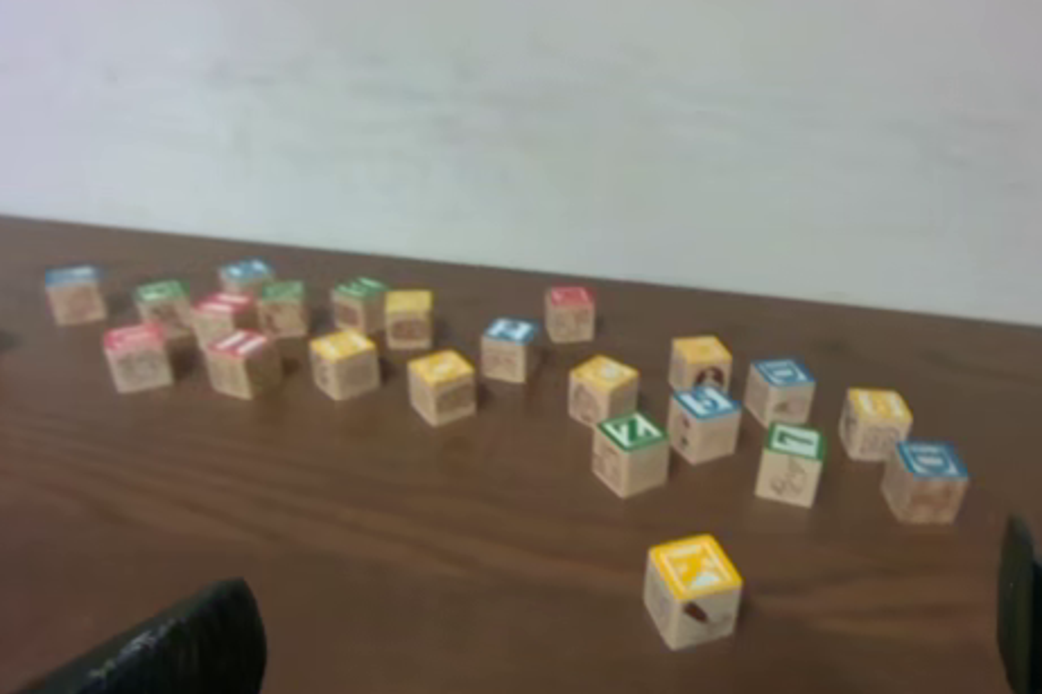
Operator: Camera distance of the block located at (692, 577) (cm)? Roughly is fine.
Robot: 30
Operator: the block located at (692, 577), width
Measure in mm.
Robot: 43
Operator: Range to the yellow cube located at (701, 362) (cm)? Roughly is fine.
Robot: 46
